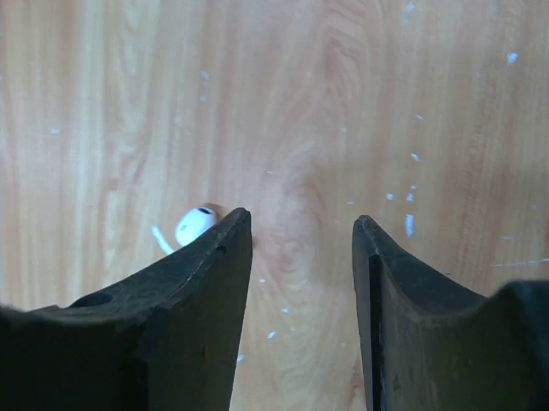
Query: Estimate the left/right move needed to align the gripper with the white earbud located at x=200, y=214. I need it in cm.
Result: 4.4 to the left
